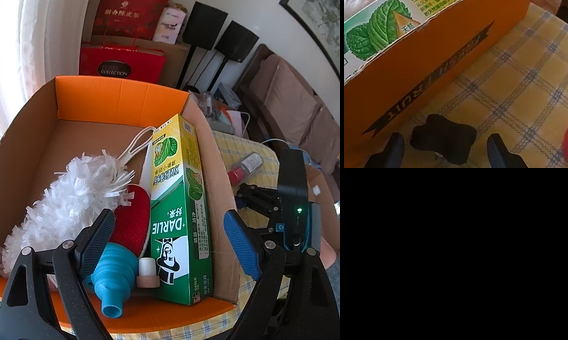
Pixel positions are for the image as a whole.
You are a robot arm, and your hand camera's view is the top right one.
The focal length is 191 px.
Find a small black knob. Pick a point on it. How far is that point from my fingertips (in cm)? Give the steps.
Where the fingertips would meet: at (446, 138), depth ≈ 12.9 cm
Small black knob: at (443, 143), depth ≈ 11.3 cm
Forward = object depth − fingertip depth = 11.3 − 12.9 = -1.6 cm
Right of the fingertips ≈ -0.2 cm
Down from the fingertips ≈ -0.2 cm
Straight-line distance = √(forward² + right² + down²) = √((-1.6)² + (-0.2)² + (-0.2)²) = 1.6 cm
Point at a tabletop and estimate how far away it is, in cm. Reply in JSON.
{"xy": [543, 73], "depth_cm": 15.7}
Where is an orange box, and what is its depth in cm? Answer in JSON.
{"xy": [419, 82], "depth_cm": 9.4}
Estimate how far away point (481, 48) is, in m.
0.148
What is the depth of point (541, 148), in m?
0.123
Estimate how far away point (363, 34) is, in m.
0.088
